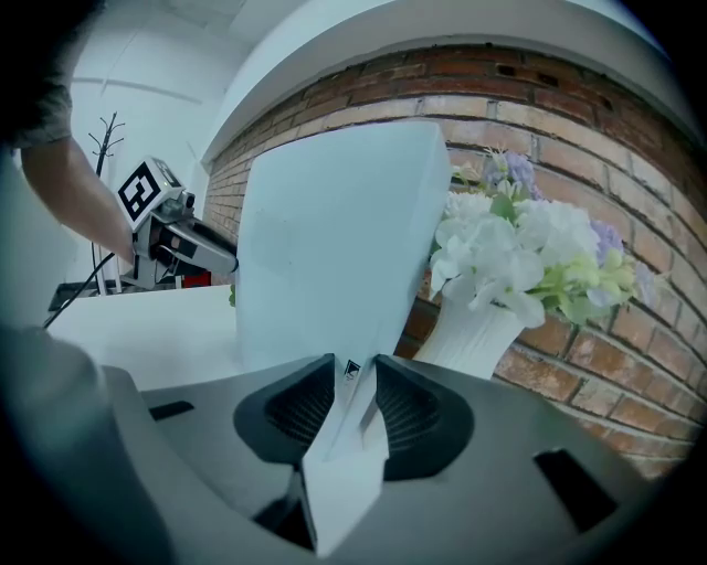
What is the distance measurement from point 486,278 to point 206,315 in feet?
1.647

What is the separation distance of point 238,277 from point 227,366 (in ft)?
0.561

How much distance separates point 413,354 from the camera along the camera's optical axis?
0.239m

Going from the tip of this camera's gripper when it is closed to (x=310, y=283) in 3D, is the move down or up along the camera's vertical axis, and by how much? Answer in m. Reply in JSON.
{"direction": "up", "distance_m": 0.048}

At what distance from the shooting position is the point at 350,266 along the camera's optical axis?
10.9 cm

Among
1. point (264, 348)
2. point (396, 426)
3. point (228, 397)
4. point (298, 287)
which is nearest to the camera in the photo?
point (228, 397)

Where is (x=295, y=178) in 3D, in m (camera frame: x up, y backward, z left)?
(0.085, -0.129, 0.052)

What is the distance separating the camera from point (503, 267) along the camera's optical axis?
0.065 m

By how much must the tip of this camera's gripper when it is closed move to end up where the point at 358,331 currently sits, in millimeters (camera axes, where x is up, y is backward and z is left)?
(16, -1, -9)

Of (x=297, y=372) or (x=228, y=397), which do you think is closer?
(x=228, y=397)

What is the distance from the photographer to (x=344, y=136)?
107mm

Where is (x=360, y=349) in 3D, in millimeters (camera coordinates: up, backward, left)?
(-49, -107, -4)

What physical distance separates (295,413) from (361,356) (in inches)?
2.12

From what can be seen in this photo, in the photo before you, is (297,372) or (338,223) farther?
(338,223)

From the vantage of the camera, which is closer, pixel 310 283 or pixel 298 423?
pixel 298 423

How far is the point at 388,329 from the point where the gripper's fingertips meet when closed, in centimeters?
3.4

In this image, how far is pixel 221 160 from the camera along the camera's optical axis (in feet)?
3.362

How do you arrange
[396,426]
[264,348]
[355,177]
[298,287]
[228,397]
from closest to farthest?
[228,397] < [396,426] < [355,177] < [298,287] < [264,348]

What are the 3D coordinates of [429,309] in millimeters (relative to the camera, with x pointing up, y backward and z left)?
(-48, -226, -106)

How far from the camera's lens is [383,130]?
0.094m

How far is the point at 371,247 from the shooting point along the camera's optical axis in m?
0.102

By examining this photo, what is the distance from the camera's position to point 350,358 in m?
0.110

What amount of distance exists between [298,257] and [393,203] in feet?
0.267

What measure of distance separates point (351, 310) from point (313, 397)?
0.058m

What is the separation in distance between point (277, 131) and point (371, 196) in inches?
26.61

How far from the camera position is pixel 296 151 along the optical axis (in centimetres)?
12.9

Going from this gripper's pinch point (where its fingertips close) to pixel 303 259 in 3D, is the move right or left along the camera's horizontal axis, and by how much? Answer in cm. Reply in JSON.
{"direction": "left", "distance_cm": 3.4}
